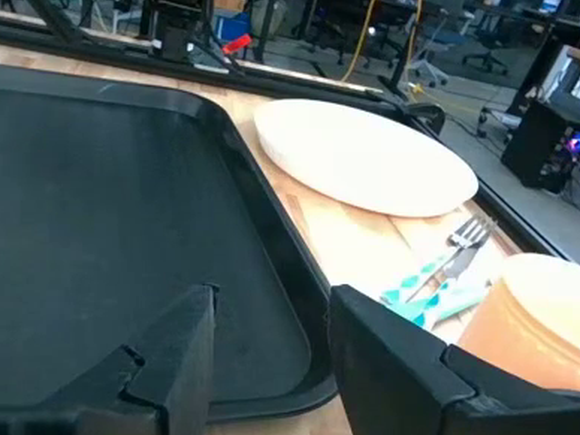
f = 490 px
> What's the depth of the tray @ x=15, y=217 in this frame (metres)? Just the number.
0.319
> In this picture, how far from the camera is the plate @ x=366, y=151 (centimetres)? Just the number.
63.3
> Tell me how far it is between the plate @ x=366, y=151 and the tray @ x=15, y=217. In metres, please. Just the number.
0.433
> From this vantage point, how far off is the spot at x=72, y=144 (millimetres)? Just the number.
433
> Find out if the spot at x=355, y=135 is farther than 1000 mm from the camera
No
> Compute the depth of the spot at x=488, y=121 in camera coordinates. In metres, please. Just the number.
4.247
